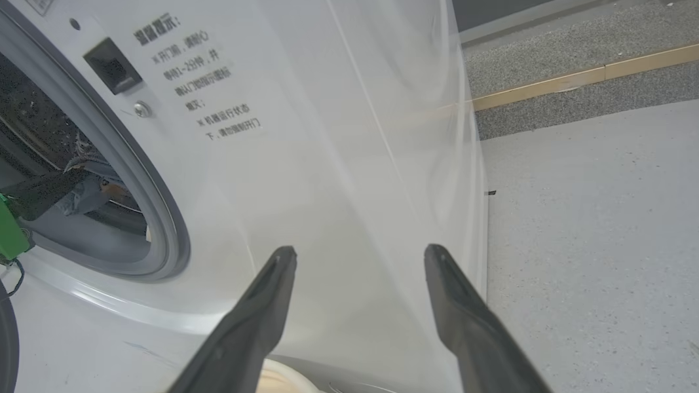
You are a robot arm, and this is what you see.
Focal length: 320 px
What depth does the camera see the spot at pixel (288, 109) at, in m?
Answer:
0.13
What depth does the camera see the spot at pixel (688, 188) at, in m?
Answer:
0.50
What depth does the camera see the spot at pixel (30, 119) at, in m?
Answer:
0.38
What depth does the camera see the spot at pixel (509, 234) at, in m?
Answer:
0.57
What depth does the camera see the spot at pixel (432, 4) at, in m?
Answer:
0.34
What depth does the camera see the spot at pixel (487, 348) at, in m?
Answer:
0.07
